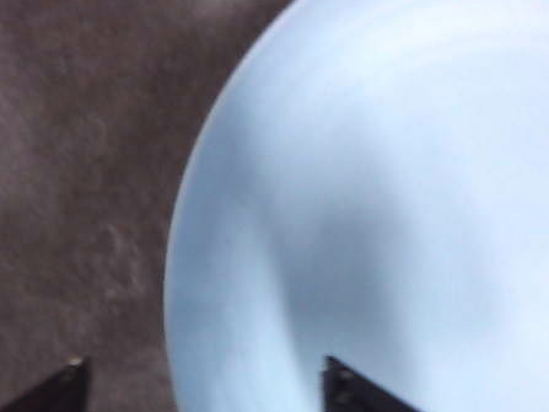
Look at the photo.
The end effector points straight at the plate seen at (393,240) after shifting 5.4 centimeters to the right and 2.2 centimeters up.
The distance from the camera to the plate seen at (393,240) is 16.0 centimeters.
